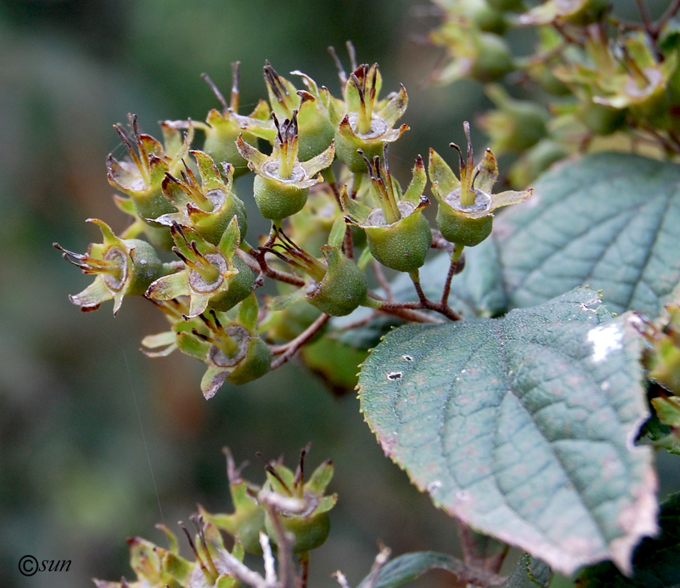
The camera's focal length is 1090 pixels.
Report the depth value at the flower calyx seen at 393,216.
It's roughly 3.6 in from the lens.
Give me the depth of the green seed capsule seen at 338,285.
Looks like 3.6 in.
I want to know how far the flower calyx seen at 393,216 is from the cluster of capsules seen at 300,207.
Around 0.3 in, point to point.
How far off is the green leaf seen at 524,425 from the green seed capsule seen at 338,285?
Close to 0.8 in.
